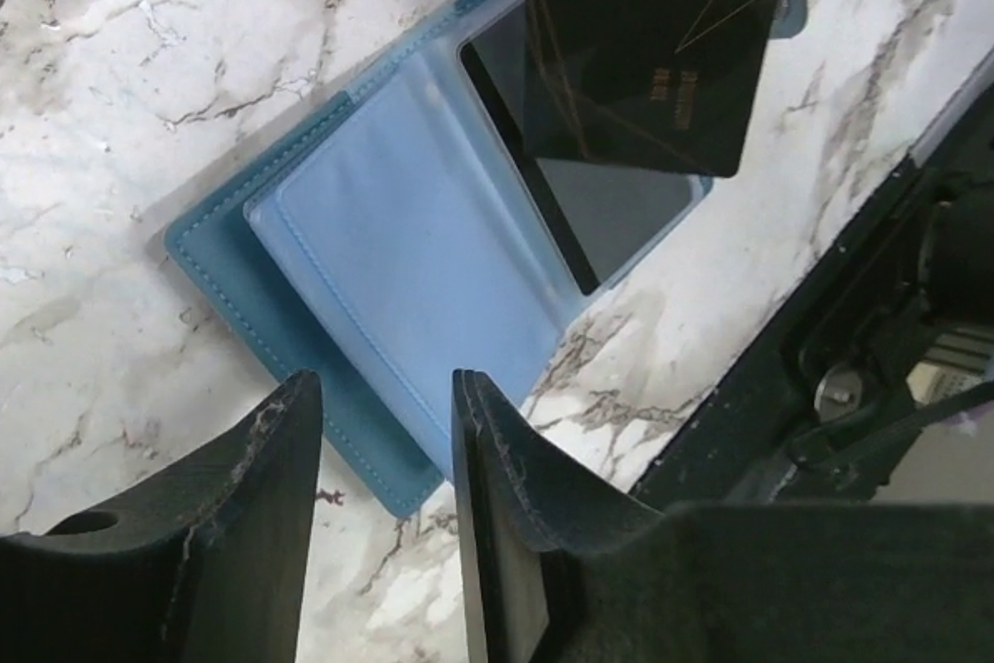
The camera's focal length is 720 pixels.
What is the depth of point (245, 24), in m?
0.17
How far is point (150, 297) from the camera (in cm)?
17.4
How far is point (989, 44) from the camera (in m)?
0.32
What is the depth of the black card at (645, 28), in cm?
15.6
